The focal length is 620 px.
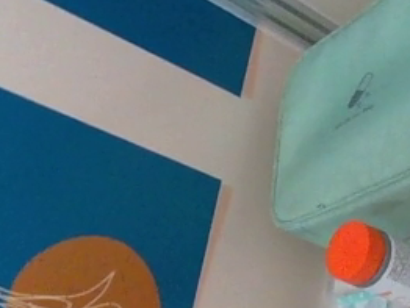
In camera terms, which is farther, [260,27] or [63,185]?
[260,27]

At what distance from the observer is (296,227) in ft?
2.042

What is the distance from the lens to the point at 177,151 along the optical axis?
2.249 ft

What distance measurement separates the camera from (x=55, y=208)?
599mm

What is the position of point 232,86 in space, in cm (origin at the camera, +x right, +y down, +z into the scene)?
(3.3, -7.8, 74.6)

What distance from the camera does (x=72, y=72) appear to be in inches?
25.42

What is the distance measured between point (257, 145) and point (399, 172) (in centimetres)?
24.9

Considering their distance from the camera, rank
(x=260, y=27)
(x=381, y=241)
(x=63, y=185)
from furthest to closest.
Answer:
(x=260, y=27) > (x=63, y=185) > (x=381, y=241)

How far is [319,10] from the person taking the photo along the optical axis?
0.796 metres

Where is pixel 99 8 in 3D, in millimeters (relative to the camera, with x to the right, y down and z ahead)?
(-113, -154, 679)

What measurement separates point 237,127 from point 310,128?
10.6 centimetres

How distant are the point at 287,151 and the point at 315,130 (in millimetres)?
45

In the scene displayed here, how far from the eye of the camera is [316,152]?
0.633 metres

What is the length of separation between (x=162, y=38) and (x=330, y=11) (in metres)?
0.227

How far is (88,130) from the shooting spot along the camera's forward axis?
0.637m

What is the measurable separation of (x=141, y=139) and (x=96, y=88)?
71mm

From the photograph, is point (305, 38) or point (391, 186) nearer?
point (391, 186)

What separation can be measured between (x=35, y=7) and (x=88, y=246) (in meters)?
0.249

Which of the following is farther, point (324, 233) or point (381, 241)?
point (324, 233)

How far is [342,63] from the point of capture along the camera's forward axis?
2.164 feet

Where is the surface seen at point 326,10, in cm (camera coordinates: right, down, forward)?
(15.1, -17.8, 79.2)

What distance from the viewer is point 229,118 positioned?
73.2 centimetres

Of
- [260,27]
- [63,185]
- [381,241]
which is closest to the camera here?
[381,241]
